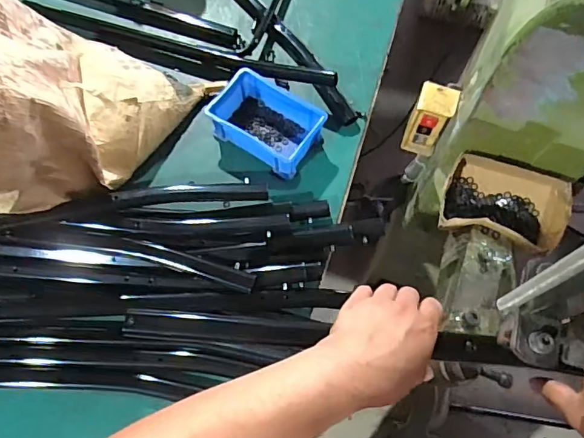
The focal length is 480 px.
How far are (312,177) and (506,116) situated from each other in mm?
264

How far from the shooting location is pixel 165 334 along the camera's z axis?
2.104 feet

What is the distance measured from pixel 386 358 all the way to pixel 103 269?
399 millimetres

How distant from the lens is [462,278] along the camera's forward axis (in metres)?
0.568

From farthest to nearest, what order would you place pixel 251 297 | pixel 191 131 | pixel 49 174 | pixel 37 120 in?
pixel 191 131 > pixel 251 297 > pixel 49 174 > pixel 37 120

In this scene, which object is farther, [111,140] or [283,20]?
[283,20]

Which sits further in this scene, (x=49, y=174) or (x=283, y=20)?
(x=283, y=20)

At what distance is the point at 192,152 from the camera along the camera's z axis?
0.705 m

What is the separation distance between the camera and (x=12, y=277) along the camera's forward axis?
0.614 m

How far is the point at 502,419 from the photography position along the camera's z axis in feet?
4.442

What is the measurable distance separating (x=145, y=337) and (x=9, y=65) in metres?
0.361

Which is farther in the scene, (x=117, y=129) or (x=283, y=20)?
(x=283, y=20)

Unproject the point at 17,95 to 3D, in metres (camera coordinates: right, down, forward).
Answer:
(-0.238, -0.107, 0.419)

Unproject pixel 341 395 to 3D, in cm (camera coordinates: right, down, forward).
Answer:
(3.5, 12.3, 33.6)

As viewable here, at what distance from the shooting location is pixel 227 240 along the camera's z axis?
24.50 inches

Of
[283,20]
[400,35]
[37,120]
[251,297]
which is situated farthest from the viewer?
[400,35]

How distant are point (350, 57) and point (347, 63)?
12 millimetres

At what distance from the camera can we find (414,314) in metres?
0.400

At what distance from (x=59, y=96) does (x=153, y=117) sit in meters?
0.184

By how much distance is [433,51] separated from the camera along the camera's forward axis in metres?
1.598

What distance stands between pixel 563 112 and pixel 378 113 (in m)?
1.112

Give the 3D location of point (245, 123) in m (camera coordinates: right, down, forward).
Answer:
(-0.069, -0.142, 0.715)

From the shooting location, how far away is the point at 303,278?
0.593m
